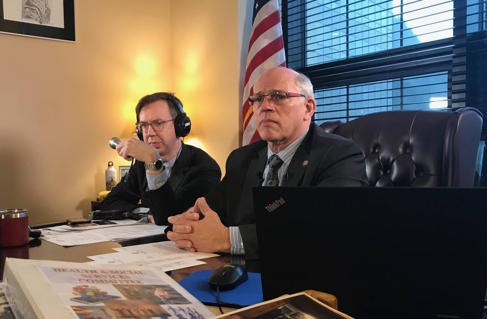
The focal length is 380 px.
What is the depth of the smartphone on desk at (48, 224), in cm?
151.8
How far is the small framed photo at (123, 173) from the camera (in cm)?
349.4
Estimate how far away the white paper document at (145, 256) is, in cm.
98.2
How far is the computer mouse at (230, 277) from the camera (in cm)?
73.4
